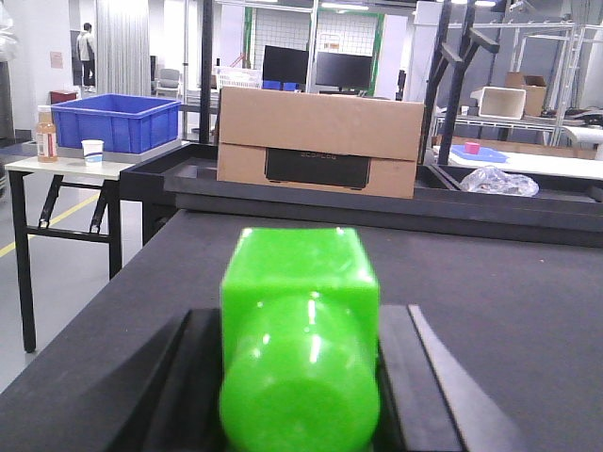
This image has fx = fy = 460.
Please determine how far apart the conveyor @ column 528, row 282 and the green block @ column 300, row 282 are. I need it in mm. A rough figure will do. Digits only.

878

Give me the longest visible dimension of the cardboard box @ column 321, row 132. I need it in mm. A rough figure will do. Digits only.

443

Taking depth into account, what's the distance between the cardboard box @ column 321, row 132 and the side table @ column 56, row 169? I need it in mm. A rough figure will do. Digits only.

903

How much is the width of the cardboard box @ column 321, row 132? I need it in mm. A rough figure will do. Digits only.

205

